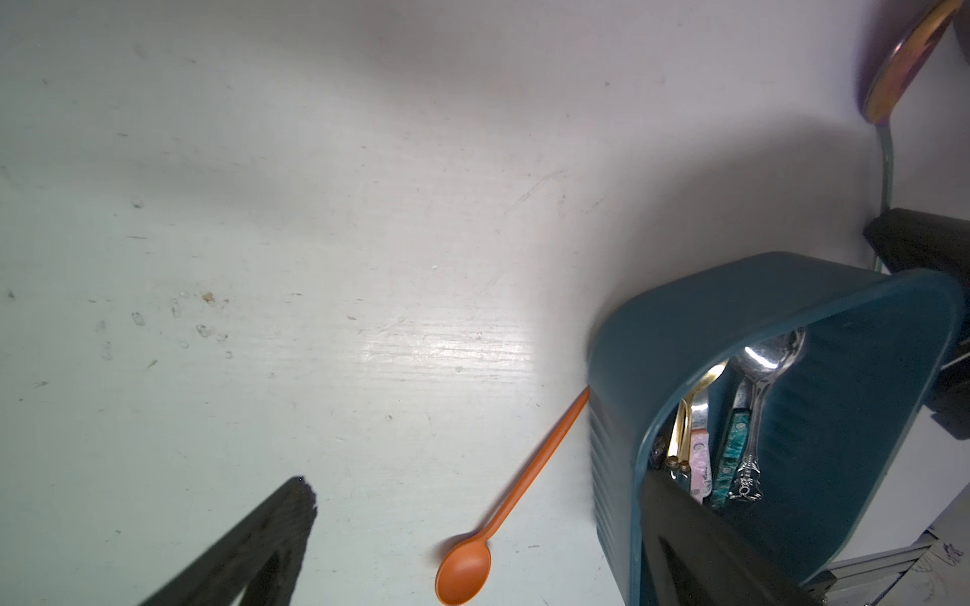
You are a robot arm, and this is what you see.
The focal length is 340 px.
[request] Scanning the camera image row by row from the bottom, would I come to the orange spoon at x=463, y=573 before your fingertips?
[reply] Yes.
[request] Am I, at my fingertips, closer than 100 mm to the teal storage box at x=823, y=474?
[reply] No
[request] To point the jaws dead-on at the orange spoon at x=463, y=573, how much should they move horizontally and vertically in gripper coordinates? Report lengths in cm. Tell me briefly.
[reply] It's 1.3 cm left and 18.6 cm down.
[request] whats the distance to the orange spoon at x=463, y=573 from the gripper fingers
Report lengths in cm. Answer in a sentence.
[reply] The separation between the fingertips and the orange spoon at x=463, y=573 measures 20.0 cm.
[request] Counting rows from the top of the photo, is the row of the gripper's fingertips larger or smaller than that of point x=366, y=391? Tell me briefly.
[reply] The row number is larger for the gripper's fingertips.
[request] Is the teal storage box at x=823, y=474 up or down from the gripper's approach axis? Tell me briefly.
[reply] Move the gripper down.
